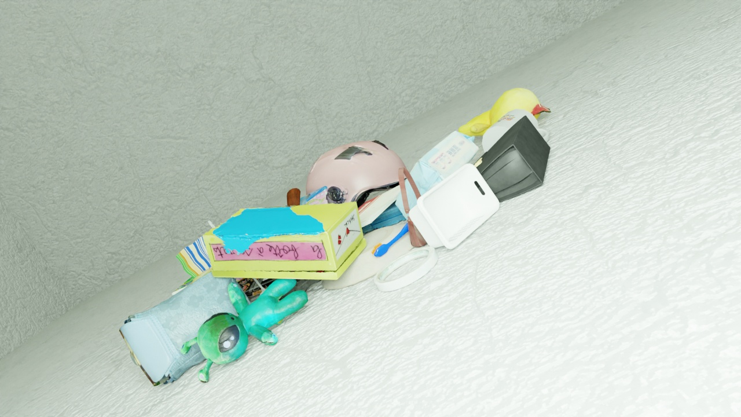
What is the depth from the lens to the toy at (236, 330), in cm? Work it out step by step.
Opposite edges: (282, 279), (204, 382)
Actual size across the line of sight ≈ 18.7 cm
Size in pixels = sqrt((282 - 204)^2 + (382 - 279)^2) = 129 px
Focal length ≈ 530 px
Distance from the camera = focal length * actual size / size in pixels = 530 * 18.7 / 129 = 76.8 cm
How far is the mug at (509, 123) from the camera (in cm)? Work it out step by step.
Opposite edges: (481, 143), (547, 131)
Actual size across the line of sight ≈ 12.5 cm
Size in pixels = sqrt((547 - 481)^2 + (143 - 131)^2) = 67 px
Distance from the camera = focal length * actual size / size in pixels = 530 * 12.5 / 67 = 98.9 cm
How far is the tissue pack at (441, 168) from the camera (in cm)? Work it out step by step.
Opposite edges: (395, 205), (473, 137)
Actual size across the line of sight ≈ 18.5 cm
Size in pixels = sqrt((473 - 395)^2 + (205 - 137)^2) = 103 px
Distance from the camera = focal length * actual size / size in pixels = 530 * 18.5 / 103 = 95.2 cm
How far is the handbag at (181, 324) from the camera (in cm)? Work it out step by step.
Opposite edges: (125, 342), (233, 280)
Actual size across the line of sight ≈ 19.9 cm
Size in pixels = sqrt((233 - 125)^2 + (342 - 280)^2) = 125 px
Distance from the camera = focal length * actual size / size in pixels = 530 * 19.9 / 125 = 84.4 cm
